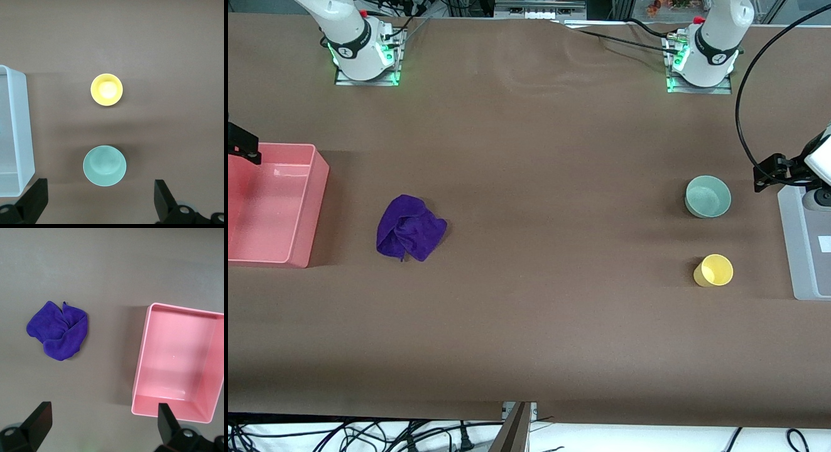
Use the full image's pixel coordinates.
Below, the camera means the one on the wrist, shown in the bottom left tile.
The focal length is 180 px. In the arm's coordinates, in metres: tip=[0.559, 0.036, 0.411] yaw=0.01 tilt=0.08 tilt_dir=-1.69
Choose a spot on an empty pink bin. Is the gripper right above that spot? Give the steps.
Empty pink bin: pixel (138, 368)
Where the gripper would land: (115, 334)
Error right in the image ≈ 0.065 m
Error up in the image ≈ -0.088 m
Image right, in the arm's axes = (cos(yaw), sin(yaw)) = (cos(0.01), sin(0.01)) = (1.000, 0.010)
Image up, in the arm's axes = (-sin(yaw), cos(yaw)) = (-0.010, 1.000)
Move = error right * image right + error up * image up = 0.065 * (1.000, 0.010) + (-0.088) * (-0.010, 1.000) = (0.066, -0.087) m
Target = tip + move = (0.559, 0.036) + (0.066, -0.087) = (0.625, -0.051) m
Length of the move = sqrt(0.066^2 + (-0.087)^2) = 0.109 m
Lined up (within 0.02 m)? 0.109 >= 0.02, so no
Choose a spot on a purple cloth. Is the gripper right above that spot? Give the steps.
Purple cloth: pixel (59, 330)
Where the gripper would land: (115, 334)
Error right in the image ≈ -0.168 m
Error up in the image ≈ 0.019 m
Image right, in the arm's axes = (cos(yaw), sin(yaw)) = (cos(0.01), sin(0.01)) = (1.000, 0.010)
Image up, in the arm's axes = (-sin(yaw), cos(yaw)) = (-0.010, 1.000)
Move = error right * image right + error up * image up = -0.168 * (1.000, 0.010) + 0.019 * (-0.010, 1.000) = (-0.168, 0.017) m
Target = tip + move = (0.559, 0.036) + (-0.168, 0.017) = (0.391, 0.053) m
Length of the move = sqrt((-0.168)^2 + 0.017^2) = 0.169 m
Lined up (within 0.02 m)? 0.169 >= 0.02, so no
